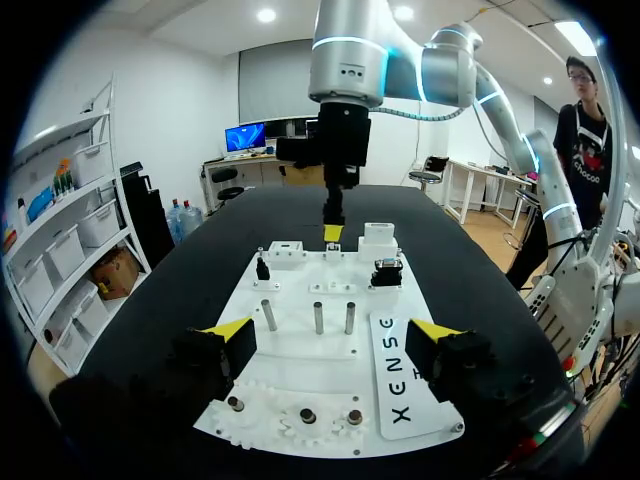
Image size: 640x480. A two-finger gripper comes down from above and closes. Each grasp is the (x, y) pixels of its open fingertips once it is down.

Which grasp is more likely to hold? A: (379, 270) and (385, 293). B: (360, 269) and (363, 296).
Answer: A

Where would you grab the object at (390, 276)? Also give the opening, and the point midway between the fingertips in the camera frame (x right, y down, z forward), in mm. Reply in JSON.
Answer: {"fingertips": [[356, 277], [414, 283]], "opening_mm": 76, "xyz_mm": [72, 46, 260]}

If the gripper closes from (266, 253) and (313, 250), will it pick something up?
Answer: Yes

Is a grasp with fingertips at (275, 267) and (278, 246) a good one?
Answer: Yes

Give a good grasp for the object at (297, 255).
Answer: [[265, 254], [312, 256]]

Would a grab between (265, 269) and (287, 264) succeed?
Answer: No

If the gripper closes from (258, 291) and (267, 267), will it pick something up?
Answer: Yes

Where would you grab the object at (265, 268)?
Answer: [[249, 280], [280, 278]]

